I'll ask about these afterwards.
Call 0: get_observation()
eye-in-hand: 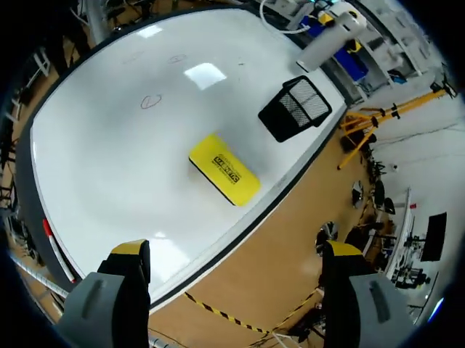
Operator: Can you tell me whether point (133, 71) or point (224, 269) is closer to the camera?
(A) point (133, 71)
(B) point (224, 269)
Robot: A
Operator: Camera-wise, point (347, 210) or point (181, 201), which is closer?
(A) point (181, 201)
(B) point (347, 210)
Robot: A
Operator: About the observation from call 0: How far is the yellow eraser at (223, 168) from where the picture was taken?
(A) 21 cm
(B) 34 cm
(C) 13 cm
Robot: A
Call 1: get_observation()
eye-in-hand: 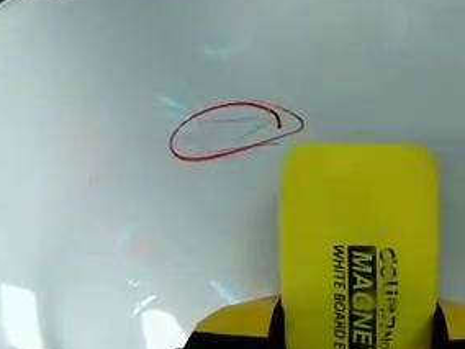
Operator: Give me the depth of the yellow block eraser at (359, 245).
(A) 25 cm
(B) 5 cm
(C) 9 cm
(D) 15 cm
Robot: C
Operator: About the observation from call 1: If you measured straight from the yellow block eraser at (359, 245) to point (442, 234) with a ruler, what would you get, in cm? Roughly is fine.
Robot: 5 cm.
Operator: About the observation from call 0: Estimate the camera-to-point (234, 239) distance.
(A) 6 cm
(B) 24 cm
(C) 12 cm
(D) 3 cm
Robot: B
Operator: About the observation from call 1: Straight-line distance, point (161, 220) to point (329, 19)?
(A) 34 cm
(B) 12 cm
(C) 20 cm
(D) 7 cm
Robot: B
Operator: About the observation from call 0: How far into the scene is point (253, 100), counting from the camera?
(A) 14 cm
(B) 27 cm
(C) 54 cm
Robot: B
